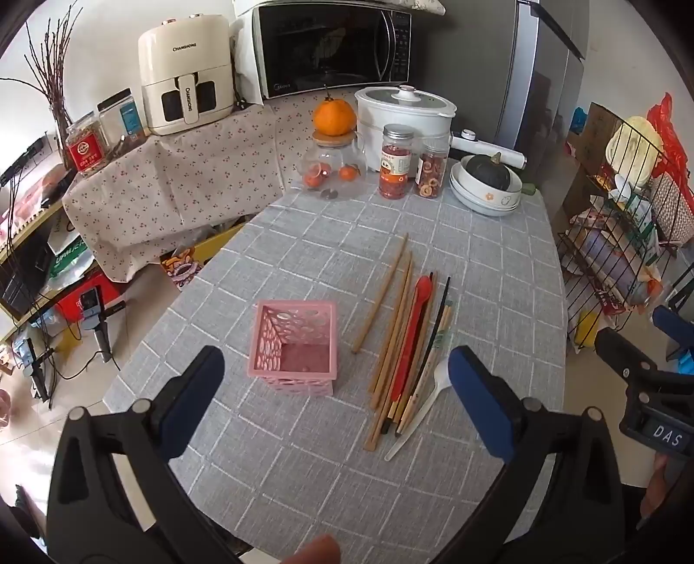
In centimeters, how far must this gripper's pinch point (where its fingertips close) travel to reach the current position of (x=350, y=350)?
20.6

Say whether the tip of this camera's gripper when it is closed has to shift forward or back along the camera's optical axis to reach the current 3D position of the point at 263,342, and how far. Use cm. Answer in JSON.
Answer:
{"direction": "forward", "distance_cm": 11.6}

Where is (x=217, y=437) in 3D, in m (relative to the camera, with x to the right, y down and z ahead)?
(-0.137, 0.193, 0.248)

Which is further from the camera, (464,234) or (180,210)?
(180,210)

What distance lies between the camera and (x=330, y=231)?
464 mm

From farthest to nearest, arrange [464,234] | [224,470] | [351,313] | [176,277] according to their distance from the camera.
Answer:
[176,277] → [464,234] → [351,313] → [224,470]

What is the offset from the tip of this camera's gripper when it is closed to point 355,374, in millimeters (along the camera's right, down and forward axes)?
(25, 87, 175)

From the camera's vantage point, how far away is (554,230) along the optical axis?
88.8cm

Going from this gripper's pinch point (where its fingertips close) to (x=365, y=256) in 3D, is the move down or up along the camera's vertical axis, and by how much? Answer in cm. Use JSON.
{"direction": "up", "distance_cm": 6.3}

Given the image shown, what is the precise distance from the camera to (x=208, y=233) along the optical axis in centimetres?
66.7

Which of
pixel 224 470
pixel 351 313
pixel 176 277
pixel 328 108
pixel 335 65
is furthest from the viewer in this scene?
pixel 176 277

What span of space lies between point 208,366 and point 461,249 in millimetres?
444

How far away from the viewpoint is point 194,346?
1.062 ft

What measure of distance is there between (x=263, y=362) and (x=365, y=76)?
73.9 cm

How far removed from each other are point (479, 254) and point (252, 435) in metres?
0.448

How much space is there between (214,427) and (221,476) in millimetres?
63

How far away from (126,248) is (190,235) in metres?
0.192

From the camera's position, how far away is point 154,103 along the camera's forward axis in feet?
1.351

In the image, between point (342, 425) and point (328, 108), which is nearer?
point (342, 425)

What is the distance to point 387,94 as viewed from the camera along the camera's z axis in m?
0.514

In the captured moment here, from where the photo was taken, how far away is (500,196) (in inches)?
17.24

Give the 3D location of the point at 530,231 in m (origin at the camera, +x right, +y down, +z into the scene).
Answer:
(0.427, -0.092, 0.464)

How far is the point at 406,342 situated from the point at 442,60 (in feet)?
2.948

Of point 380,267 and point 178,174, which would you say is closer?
point 380,267

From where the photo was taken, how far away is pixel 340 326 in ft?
1.139

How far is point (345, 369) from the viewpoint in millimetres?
309

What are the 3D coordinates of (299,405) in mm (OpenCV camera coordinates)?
(-41, 153, 281)
